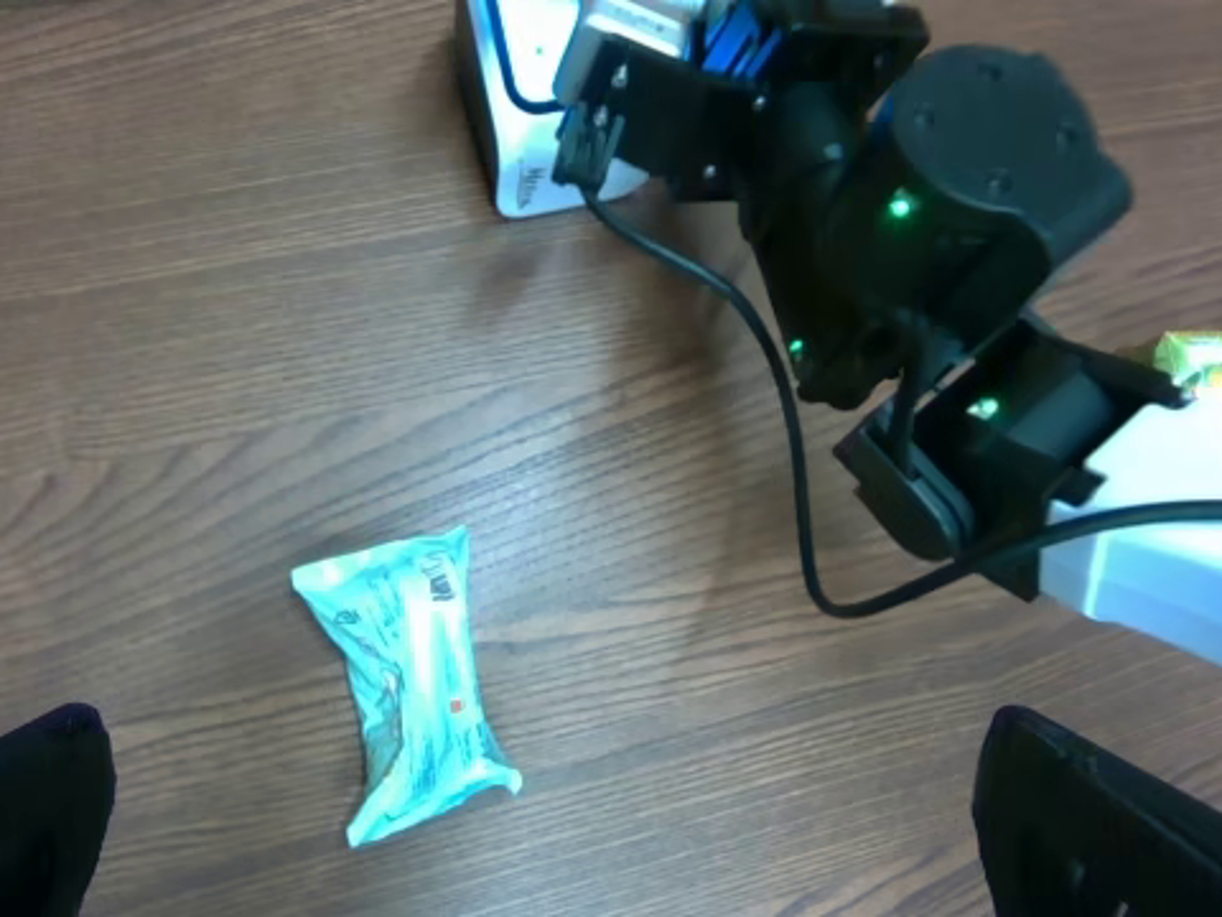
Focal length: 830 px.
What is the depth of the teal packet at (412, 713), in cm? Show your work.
Real size ≈ 12.2 cm
Edges: (376, 548), (435, 815)
Size in pixels = sqrt((435 - 376)^2 + (815 - 548)^2) = 273 px
Depth = focal length * real size / size in pixels = 830 * 12.2 / 273 = 37.1 cm
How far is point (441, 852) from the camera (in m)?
0.388
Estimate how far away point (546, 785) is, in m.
0.400
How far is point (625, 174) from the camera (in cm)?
43.6
